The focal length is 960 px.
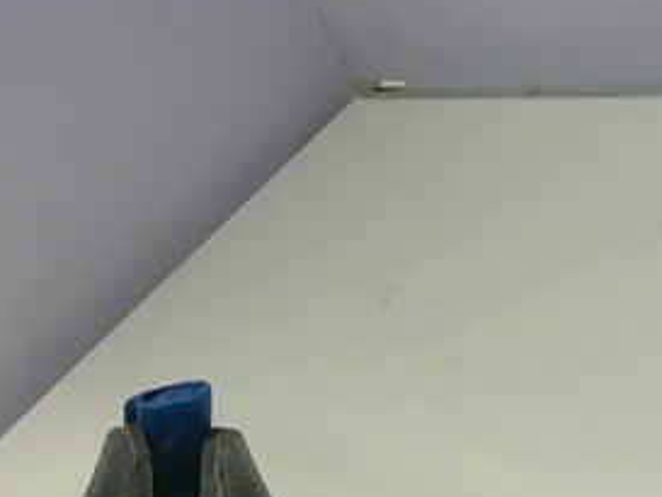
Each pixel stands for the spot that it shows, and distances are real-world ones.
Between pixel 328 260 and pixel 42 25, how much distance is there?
0.280 m

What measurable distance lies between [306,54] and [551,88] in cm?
22.6

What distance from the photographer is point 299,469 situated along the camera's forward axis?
520 mm

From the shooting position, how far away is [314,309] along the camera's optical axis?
64.3 cm

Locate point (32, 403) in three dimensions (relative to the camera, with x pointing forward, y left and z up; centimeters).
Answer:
(74.2, 24.2, -12.5)

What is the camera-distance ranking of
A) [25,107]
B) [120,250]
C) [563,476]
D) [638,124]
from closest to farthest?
[563,476] → [638,124] → [25,107] → [120,250]

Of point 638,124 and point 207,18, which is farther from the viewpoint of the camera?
point 207,18

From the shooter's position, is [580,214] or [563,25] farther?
[563,25]

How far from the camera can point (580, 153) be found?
65.2 cm

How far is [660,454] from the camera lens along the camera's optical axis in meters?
0.431

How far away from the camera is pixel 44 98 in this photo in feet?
2.370

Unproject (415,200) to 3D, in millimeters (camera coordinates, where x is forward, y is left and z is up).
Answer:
(697, -57, 33)

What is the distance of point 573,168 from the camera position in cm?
64.1

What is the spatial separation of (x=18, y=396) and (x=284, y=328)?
0.810 feet

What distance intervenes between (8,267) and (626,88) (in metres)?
0.473

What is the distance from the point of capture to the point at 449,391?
0.520 meters

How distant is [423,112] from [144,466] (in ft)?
2.303

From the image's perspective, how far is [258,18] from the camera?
0.844 m

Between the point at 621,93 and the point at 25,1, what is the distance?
1.439 feet

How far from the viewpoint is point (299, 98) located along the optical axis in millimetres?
885

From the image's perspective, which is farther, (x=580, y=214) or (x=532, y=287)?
(x=580, y=214)

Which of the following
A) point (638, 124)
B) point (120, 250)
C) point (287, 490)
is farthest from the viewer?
point (120, 250)

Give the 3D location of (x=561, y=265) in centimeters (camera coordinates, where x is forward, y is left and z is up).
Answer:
(56.8, -12.8, -1.1)
